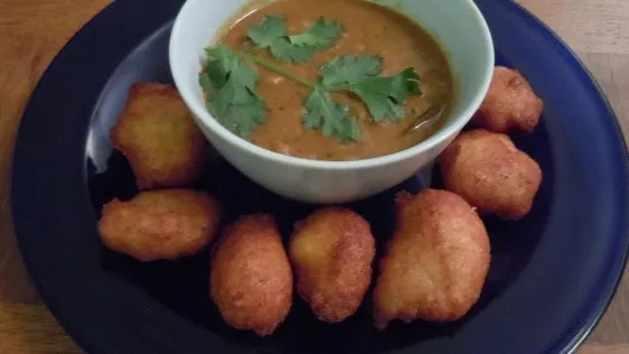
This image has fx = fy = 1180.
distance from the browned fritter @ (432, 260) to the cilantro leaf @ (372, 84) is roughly 7.5 cm
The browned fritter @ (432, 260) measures 4.0 cm across.
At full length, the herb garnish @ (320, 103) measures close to 8.8 cm.
